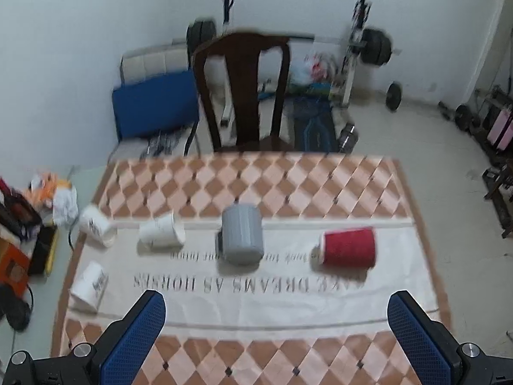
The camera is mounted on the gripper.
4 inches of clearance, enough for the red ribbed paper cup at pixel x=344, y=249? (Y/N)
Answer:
Y
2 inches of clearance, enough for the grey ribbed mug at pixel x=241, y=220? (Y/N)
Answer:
N
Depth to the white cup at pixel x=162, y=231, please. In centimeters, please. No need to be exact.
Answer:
51
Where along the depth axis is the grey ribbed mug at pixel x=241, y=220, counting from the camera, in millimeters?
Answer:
510
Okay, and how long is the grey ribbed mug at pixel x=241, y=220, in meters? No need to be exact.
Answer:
0.12
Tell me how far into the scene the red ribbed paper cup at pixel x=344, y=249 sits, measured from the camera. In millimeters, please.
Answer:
498
